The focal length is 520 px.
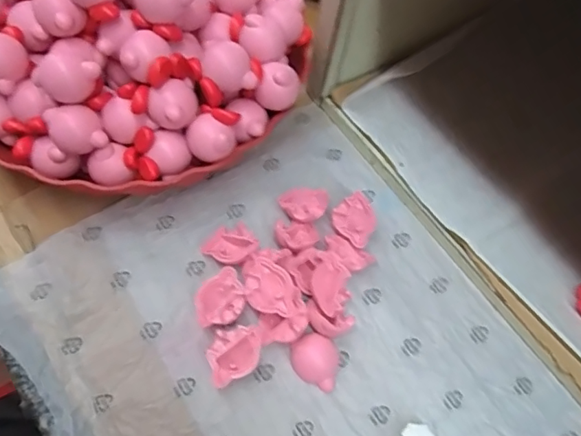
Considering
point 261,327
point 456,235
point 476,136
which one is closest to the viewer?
point 261,327

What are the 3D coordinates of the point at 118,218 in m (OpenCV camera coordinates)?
(-0.112, 0.000, 0.338)

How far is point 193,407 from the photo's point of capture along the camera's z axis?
0.290 metres

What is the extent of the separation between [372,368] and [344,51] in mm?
208

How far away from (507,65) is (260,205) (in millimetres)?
224

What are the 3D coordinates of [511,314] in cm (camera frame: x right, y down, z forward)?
(14.0, 6.1, 32.3)

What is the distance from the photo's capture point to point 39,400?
11.54 inches

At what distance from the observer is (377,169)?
37.0cm

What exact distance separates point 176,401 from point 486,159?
26.2cm

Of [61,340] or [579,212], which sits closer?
[61,340]

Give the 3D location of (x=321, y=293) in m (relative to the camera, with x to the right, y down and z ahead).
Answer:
(0.019, 0.046, 0.312)

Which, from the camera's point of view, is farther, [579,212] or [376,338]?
[579,212]

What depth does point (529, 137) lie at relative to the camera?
37.5 cm

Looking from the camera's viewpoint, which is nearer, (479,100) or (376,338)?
(376,338)

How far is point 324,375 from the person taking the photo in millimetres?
301

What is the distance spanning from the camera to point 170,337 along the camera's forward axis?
303 mm

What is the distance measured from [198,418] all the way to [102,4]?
23.8 cm

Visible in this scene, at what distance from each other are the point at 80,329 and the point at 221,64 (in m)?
0.174

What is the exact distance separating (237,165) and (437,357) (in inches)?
7.24

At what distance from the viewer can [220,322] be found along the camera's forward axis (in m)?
0.300

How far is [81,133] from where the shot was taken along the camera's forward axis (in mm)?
297

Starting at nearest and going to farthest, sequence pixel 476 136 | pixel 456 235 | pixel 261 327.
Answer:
pixel 261 327, pixel 456 235, pixel 476 136

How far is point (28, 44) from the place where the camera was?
0.319m
